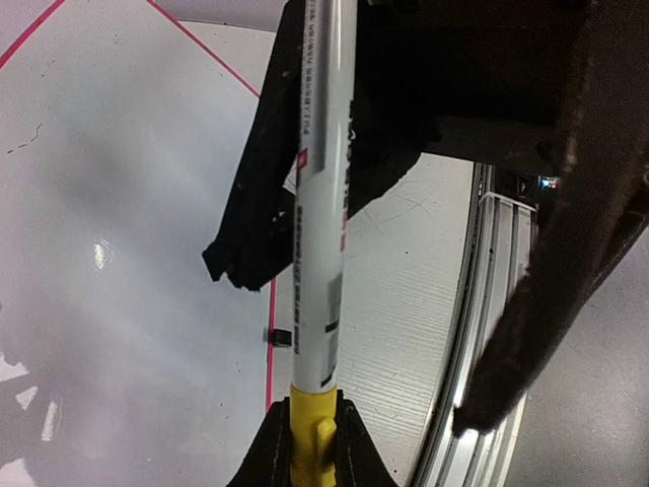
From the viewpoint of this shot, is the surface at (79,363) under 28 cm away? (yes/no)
yes
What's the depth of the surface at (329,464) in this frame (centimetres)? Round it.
6 cm
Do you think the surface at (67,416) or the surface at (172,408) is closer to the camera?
the surface at (67,416)
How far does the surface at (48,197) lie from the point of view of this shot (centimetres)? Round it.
16 cm
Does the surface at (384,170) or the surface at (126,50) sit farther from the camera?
the surface at (126,50)
